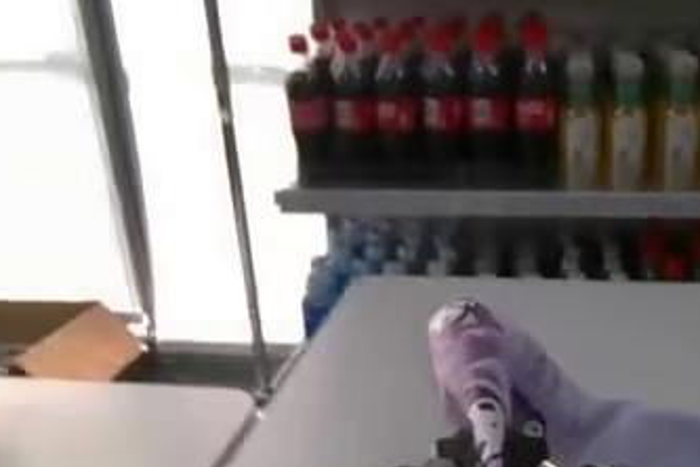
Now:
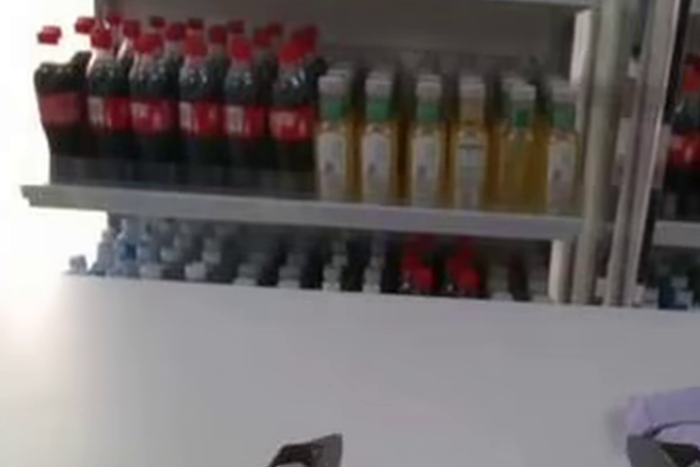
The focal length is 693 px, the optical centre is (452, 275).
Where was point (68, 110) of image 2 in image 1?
[317, 115]
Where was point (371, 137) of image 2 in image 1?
[621, 121]
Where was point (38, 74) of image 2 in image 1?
[291, 82]
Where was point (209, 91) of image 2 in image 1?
[455, 85]
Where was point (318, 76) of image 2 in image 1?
[566, 61]
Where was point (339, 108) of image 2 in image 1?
[588, 92]
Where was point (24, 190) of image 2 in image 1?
[276, 196]
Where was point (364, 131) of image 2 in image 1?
[614, 114]
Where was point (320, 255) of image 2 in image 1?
[548, 247]
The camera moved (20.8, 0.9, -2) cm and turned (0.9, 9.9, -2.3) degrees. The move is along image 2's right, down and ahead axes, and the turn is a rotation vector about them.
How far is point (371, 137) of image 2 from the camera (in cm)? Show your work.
Match in image 1: (621, 121)
Lens distortion: small
Corrected for the turn = (621, 121) rotated by (-0.9, -9.9, 2.3) degrees = (503, 141)
Shift in x = 503 - 371 = 132 px
Pixels from centre = 503 - 452 = 51 px
Depth = (focal length * move right - pixels from centre * move ahead) / shift = (693 * 20.8 - 51 * (-2)) / 132 = (14414.4 - (-102)) / 132 = 14516.4 / 132 = 110.0 cm
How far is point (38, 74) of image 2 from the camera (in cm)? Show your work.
Match in image 1: (291, 82)
Lens distortion: small
Corrected for the turn = (291, 82) rotated by (-0.9, -9.9, 2.3) degrees = (168, 74)
Shift in x = 168 - 38 = 130 px
Pixels from centre = 168 - 452 = -284 px
Depth = (focal length * move right - pixels from centre * move ahead) / shift = (693 * 20.8 - (-284) * (-2)) / 130 = (14414.4 - 568) / 130 = 13846.4 / 130 = 106.5 cm
